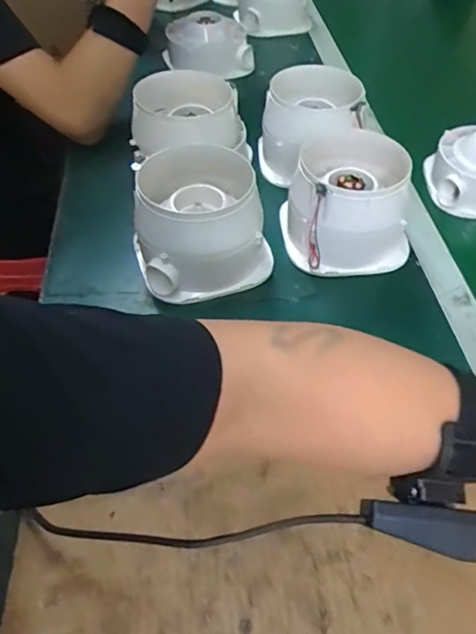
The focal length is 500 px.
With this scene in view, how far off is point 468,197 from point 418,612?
18.25 inches

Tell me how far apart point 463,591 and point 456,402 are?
0.476ft

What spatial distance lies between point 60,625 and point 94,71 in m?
0.603

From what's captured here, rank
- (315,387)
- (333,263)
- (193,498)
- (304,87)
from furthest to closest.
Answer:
(304,87), (333,263), (193,498), (315,387)

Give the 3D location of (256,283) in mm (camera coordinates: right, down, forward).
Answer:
(21, -35, 525)

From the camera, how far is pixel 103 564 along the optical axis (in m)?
0.346

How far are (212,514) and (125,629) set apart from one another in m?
0.088

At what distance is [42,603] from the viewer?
1.123ft

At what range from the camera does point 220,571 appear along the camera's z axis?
34.7 centimetres

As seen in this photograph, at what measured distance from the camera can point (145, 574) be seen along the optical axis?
351mm

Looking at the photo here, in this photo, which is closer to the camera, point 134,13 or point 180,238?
point 180,238

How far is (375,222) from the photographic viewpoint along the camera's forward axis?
0.496m

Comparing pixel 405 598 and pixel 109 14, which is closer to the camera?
pixel 405 598

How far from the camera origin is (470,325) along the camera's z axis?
48.5 centimetres

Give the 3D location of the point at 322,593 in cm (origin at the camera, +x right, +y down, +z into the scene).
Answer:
(5.6, 18.1, 33.1)

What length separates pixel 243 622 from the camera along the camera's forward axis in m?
0.327

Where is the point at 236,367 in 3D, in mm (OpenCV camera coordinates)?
(0, 25, 256)

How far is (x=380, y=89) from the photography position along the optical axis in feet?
4.583

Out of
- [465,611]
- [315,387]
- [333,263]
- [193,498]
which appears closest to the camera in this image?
[315,387]

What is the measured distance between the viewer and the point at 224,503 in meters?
0.383

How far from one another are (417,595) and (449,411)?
0.472 ft

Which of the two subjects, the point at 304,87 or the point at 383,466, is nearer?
the point at 383,466

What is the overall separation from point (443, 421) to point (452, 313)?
0.797 feet
